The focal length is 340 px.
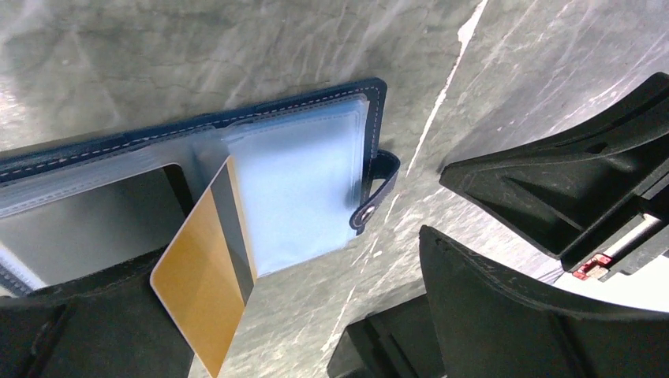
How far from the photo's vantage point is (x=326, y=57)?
129 mm

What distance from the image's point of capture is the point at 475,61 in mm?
170

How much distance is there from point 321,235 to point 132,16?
0.422 feet

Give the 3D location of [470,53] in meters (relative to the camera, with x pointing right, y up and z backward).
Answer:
(0.067, 0.067, -0.165)

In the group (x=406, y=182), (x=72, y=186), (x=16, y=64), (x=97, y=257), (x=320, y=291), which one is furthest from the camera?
(x=320, y=291)

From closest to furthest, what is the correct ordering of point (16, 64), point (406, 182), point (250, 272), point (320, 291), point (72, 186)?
1. point (16, 64)
2. point (72, 186)
3. point (250, 272)
4. point (406, 182)
5. point (320, 291)

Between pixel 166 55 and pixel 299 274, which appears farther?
pixel 299 274

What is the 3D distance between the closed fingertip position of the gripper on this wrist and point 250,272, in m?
0.05

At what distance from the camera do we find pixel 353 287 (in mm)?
279

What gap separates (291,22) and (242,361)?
0.26 meters

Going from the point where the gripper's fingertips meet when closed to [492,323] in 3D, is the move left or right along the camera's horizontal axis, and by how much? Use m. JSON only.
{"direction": "right", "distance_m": 0.044}

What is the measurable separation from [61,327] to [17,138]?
70 millimetres

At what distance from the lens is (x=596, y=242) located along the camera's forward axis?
0.17 meters

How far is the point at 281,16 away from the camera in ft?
0.37

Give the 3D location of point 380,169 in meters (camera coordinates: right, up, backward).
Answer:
(0.025, 0.011, -0.180)

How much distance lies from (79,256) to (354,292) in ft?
0.67

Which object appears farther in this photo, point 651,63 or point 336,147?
point 651,63

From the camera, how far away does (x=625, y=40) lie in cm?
22.7

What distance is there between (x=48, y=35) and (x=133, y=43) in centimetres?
1.9

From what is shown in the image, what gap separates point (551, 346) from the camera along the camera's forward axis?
5.9cm

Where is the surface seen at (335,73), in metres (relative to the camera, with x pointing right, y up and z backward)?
(0.001, 0.047, -0.136)

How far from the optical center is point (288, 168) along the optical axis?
0.475 ft

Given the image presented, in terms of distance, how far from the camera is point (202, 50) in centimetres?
10.7

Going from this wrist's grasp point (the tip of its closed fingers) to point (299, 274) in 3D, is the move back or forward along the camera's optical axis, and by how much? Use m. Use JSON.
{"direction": "forward", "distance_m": 0.074}

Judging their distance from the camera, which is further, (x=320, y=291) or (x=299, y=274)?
(x=320, y=291)

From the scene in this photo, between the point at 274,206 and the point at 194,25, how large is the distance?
0.263 ft

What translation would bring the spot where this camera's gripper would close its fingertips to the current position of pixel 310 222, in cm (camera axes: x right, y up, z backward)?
(-0.6, 0.1, -2.6)
